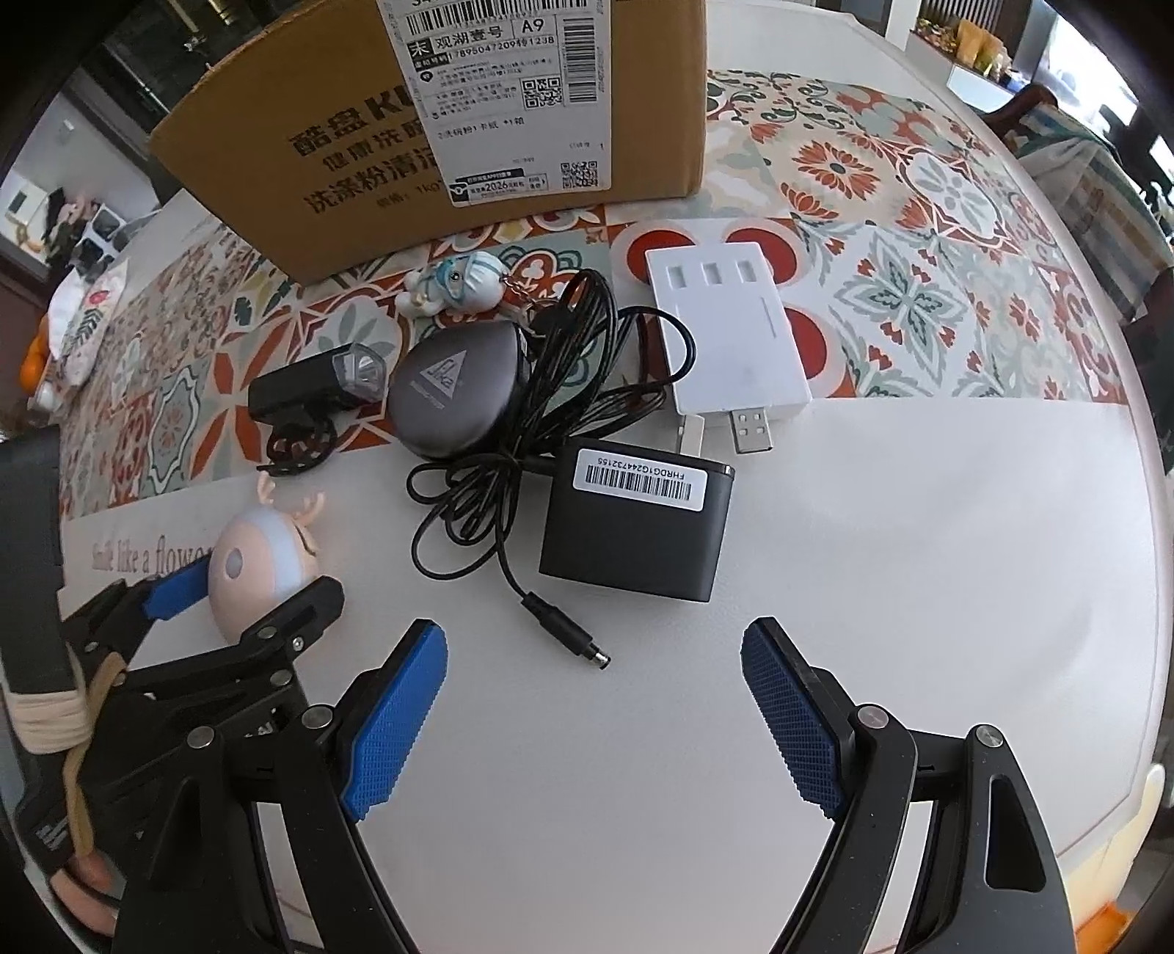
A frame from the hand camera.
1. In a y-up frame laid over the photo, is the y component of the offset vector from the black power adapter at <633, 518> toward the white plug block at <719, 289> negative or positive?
positive
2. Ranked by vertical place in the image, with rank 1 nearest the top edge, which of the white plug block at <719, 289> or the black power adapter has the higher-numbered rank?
the black power adapter
